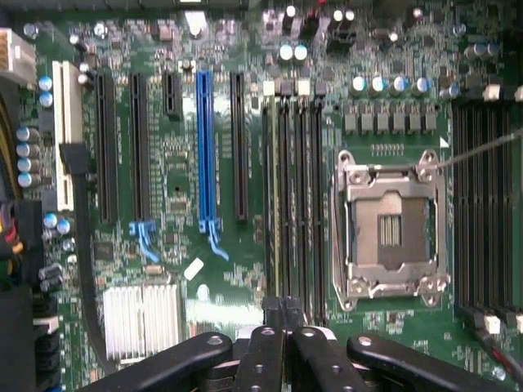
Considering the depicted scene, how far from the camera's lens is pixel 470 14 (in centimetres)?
21.0

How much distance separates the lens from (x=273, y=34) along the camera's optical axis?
0.204 metres

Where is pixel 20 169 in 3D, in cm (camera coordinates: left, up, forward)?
(14.5, 1.8, 19.1)

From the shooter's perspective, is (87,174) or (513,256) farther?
(513,256)

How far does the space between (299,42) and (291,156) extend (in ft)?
0.240

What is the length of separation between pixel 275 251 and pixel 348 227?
4.9cm

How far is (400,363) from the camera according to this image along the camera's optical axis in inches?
3.52

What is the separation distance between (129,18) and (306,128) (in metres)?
0.131

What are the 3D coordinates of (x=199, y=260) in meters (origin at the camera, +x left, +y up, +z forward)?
(0.039, -0.038, 0.204)

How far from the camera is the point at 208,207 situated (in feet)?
0.643

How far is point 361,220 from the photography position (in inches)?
8.09

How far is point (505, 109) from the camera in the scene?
0.678 ft

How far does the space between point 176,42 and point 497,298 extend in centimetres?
26.6

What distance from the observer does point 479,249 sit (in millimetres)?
210

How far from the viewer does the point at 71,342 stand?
0.202 meters
